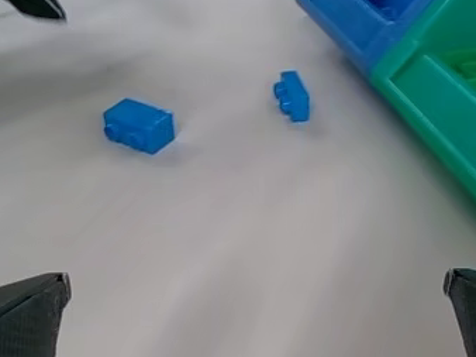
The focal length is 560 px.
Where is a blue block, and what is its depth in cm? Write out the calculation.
Location: (137, 124)
Endpoints: (104, 113), (172, 137)
Apparent size = √((172 - 104)² + (137 - 113)²) = 72 px
Physical size ≈ 3.6 cm
Distance from the camera = focal length · physical size / apparent size = 560 · 3.6 / 72 = 28.0 cm
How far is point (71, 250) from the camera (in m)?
0.228
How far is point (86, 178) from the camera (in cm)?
26.5
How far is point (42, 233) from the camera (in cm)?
23.6
